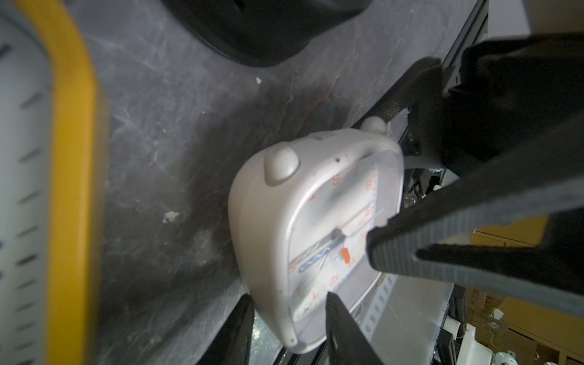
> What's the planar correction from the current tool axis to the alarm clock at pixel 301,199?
0.3 centimeters to the right / 5.5 centimeters up
